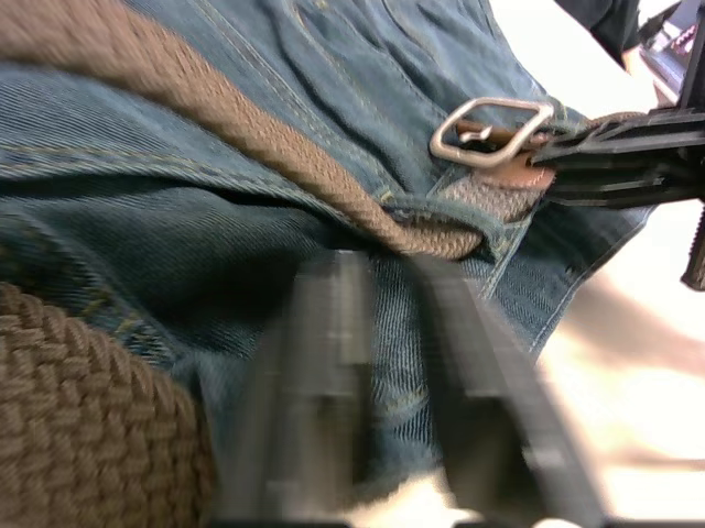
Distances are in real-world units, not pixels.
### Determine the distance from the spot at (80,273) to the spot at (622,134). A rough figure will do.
199 millimeters

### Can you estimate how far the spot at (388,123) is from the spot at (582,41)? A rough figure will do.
596 millimeters

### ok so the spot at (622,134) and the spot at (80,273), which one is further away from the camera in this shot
the spot at (622,134)

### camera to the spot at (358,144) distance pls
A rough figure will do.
198 millimeters

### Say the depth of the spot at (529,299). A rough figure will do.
194 millimeters

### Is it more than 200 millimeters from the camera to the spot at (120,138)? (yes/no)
no

